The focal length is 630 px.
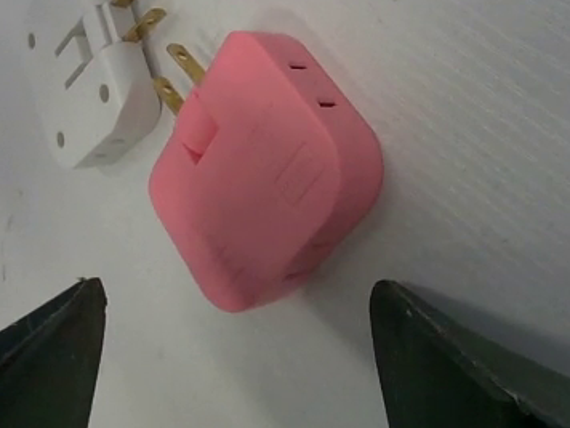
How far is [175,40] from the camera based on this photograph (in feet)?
0.635

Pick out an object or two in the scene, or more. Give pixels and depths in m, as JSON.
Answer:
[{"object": "pink plug", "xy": [268, 170], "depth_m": 0.151}, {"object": "counter", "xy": [549, 18], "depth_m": 0.119}, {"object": "white plug", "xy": [88, 82], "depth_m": 0.203}]

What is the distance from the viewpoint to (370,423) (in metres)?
0.162

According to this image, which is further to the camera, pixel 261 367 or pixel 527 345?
pixel 261 367

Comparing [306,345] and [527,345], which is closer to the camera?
[527,345]

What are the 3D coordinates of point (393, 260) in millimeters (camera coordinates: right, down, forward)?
(25, 11, 150)

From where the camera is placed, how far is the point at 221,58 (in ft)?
0.517

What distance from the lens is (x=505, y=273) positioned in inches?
5.18

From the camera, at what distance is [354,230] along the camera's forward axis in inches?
6.17

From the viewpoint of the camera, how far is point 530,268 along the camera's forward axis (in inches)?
5.03

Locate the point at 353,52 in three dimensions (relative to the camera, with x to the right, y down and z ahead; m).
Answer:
(0.016, -0.038, 0.150)

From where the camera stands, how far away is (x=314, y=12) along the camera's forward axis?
0.511 feet

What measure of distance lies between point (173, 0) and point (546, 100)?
0.117m

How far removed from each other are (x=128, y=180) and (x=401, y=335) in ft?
0.432

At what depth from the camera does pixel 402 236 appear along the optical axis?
14.8 centimetres

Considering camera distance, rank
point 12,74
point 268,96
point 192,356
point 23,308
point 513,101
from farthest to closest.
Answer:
point 23,308 → point 12,74 → point 192,356 → point 268,96 → point 513,101

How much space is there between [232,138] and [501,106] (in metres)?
0.064

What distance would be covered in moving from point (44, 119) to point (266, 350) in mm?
121
